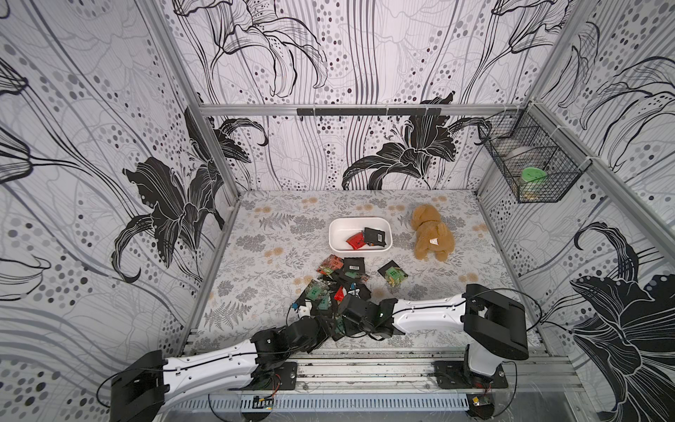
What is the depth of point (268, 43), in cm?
79.1
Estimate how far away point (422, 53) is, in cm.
81.8
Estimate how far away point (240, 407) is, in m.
0.710
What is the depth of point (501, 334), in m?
0.442
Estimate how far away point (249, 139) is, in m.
1.051
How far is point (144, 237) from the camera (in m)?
0.710
